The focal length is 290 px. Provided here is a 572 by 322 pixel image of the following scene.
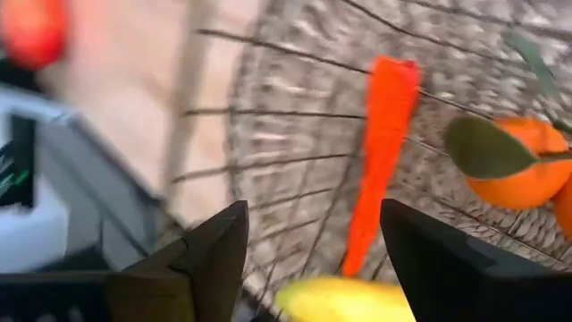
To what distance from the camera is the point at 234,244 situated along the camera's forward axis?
0.279 feet

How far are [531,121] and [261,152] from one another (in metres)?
0.182

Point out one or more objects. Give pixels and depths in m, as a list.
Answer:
- orange carrot (380, 156): 0.189 m

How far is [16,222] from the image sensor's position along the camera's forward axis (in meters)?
2.207

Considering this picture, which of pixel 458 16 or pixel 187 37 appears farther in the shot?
pixel 187 37

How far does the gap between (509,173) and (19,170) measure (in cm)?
74.2

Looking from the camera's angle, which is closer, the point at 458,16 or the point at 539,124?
the point at 539,124

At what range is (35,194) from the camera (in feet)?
1.862

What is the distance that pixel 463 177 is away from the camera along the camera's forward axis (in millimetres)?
174

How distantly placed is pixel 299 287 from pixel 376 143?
0.375 ft

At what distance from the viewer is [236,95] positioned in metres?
0.257

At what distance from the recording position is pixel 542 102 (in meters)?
0.148

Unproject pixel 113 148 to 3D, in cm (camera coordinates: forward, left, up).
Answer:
(38.7, 24.0, 1.6)

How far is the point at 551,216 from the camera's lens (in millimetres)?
155

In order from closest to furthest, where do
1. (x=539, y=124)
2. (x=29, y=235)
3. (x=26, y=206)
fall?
(x=539, y=124) → (x=26, y=206) → (x=29, y=235)

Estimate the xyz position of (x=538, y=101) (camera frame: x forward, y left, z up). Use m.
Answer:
(0.149, -0.128, 0.031)

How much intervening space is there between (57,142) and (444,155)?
569 millimetres

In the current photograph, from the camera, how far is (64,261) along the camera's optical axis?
7.252ft
